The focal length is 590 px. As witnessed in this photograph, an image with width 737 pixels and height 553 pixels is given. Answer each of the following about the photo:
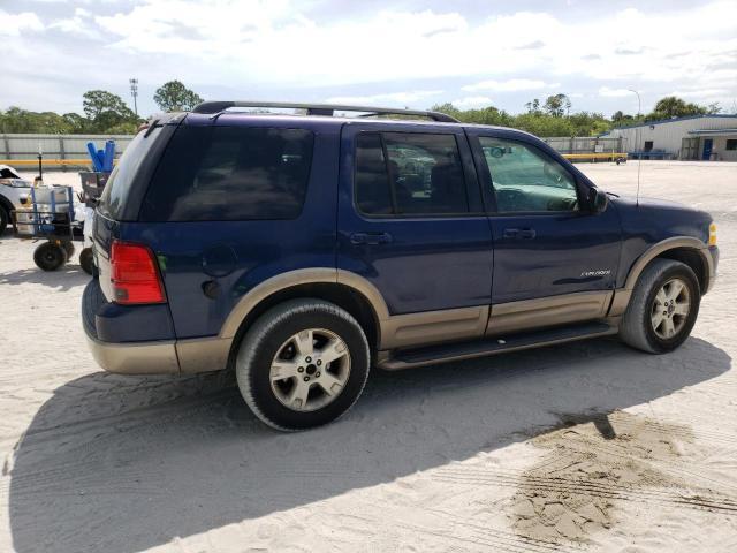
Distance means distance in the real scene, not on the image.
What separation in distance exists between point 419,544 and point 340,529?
1.25 ft

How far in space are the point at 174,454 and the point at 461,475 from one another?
1650 millimetres

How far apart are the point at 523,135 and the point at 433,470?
2.53 m

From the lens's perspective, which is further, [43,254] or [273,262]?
[43,254]

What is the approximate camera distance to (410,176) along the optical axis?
386 centimetres

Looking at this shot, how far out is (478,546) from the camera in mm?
2648

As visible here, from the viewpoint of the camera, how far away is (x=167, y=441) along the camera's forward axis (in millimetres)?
3580

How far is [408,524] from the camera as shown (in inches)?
110

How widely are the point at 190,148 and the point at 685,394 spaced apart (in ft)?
12.3

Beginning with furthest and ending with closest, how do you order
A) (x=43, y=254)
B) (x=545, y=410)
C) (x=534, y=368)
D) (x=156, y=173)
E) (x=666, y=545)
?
(x=43, y=254)
(x=534, y=368)
(x=545, y=410)
(x=156, y=173)
(x=666, y=545)

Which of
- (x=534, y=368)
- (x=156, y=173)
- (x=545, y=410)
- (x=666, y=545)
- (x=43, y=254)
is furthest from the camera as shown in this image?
(x=43, y=254)

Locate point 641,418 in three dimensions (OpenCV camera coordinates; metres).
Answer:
(1.80, 0.94, 3.87)

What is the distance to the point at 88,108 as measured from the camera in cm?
7919

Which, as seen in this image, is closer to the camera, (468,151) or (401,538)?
(401,538)

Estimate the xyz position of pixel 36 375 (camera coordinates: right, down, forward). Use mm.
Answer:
(-2579, 764, 4566)

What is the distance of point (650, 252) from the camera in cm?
472

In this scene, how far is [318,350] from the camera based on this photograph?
359cm

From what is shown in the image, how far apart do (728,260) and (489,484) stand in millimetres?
7599

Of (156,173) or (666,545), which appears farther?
(156,173)

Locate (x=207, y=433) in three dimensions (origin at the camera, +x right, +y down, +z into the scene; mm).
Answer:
(-1002, 980, 3668)

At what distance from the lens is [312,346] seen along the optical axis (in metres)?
3.54

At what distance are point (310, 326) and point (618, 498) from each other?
1.89 meters

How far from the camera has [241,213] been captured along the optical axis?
333 centimetres
